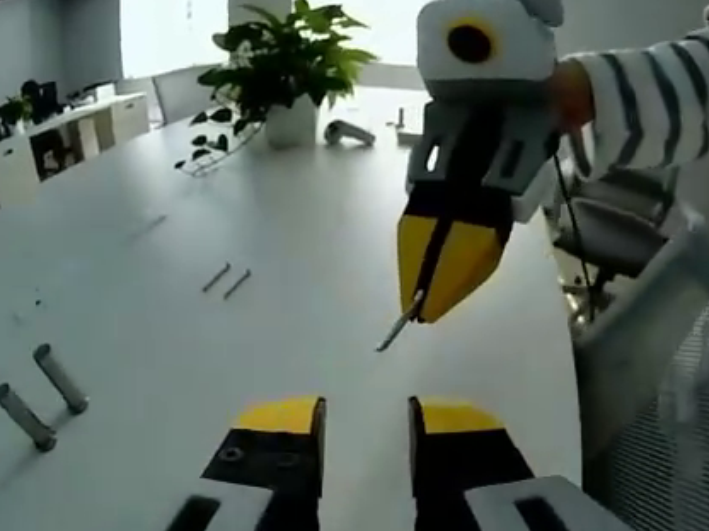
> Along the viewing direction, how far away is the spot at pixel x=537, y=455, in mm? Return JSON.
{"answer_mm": 215}
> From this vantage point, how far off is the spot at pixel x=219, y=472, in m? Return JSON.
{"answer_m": 0.069}
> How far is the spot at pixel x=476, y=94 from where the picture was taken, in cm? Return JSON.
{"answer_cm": 17.6}
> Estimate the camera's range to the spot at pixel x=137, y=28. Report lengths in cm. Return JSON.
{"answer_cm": 267.0}
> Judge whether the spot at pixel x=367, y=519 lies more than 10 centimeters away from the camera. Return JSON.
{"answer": true}
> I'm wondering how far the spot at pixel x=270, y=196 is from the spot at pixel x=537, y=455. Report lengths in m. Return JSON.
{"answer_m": 0.516}
